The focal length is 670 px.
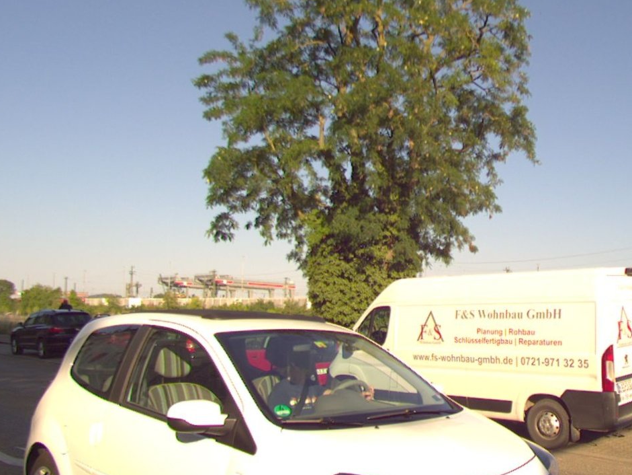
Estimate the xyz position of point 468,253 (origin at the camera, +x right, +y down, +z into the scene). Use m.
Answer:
(4.99, 0.49, 21.53)

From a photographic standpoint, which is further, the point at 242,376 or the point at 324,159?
the point at 324,159

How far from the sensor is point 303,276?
26.2 m

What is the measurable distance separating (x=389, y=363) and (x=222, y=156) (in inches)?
691

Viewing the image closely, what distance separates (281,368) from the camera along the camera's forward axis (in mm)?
4471

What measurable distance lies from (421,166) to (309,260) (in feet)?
15.6

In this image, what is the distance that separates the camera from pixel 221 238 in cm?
2329

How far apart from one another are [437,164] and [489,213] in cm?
287

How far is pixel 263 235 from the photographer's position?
23.3 m

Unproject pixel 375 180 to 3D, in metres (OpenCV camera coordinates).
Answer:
(1.70, -1.56, 18.96)

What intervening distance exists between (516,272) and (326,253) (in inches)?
497

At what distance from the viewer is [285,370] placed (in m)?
4.48

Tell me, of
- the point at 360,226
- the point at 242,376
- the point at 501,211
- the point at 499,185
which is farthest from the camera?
the point at 499,185

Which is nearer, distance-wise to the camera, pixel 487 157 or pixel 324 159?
pixel 324 159

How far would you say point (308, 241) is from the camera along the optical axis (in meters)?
21.6

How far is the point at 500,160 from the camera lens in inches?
1005

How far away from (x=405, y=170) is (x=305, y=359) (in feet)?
54.6

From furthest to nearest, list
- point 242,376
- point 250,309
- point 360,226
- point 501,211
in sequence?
point 501,211, point 360,226, point 242,376, point 250,309

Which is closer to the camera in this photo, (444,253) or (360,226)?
(360,226)

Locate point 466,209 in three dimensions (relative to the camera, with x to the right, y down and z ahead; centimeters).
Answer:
(461, -86, 2021)

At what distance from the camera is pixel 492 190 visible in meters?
21.8

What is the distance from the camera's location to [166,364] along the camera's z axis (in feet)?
13.8

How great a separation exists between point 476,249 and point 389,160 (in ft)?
13.2
